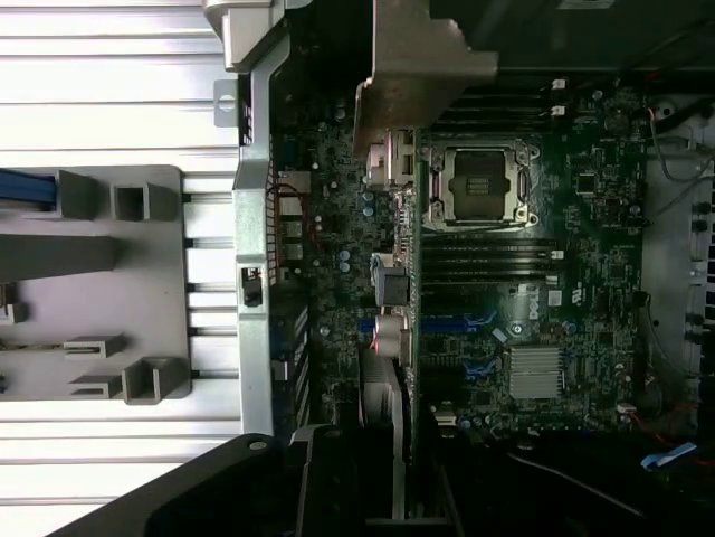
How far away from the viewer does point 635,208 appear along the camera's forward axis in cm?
36.7

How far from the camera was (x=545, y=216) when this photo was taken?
1.210 ft

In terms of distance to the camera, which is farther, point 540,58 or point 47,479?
point 47,479

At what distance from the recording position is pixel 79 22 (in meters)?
0.374

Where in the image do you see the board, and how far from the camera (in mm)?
(502, 280), 371 mm

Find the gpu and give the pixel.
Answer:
(399, 293)

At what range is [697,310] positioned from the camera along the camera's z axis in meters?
0.387

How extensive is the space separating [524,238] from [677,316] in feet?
0.537

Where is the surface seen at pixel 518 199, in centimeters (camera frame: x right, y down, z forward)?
(13.5, -6.2, 36.5)

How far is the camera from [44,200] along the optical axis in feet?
1.091

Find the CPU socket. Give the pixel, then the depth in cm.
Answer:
(484, 185), 36.3 cm

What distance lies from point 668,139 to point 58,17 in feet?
1.760

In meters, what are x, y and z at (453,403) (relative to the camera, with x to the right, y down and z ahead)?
(0.084, 0.112, 0.380)

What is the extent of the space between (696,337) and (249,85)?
41.8 centimetres

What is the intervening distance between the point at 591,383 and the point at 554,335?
0.178 feet

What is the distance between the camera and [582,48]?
0.315 metres

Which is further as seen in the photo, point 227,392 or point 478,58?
point 227,392

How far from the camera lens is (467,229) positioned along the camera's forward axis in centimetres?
36.7

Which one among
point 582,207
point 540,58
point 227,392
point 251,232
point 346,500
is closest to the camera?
point 346,500

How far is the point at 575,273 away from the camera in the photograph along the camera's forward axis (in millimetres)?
373
